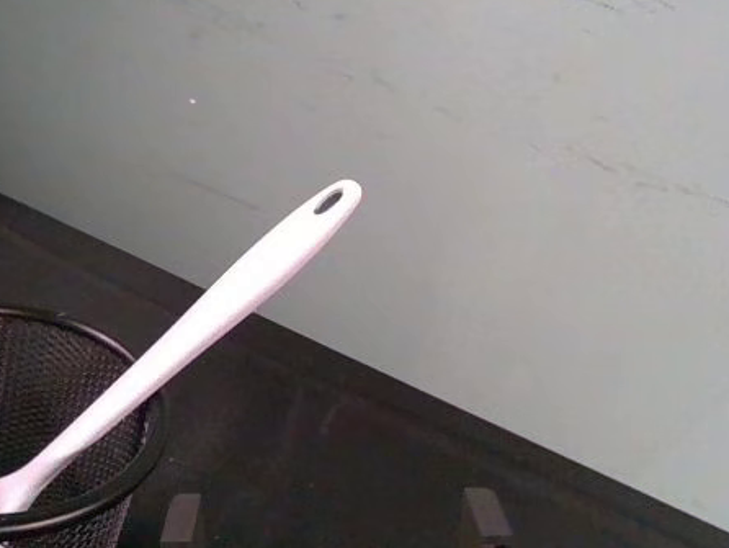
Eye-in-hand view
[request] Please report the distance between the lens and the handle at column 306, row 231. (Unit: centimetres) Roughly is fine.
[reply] 19 centimetres
